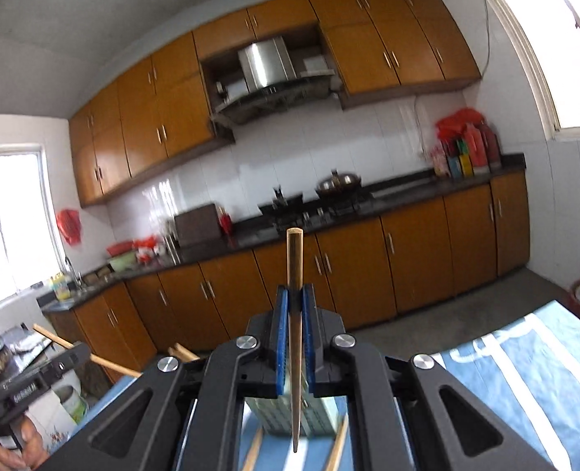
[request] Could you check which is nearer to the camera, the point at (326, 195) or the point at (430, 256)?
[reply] The point at (430, 256).
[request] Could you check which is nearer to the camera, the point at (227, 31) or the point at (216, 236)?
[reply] The point at (227, 31).
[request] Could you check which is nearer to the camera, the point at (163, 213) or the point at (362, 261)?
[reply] The point at (362, 261).
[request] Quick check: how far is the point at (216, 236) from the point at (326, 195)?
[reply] Roughly 96cm.
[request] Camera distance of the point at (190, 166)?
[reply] Roughly 199cm.
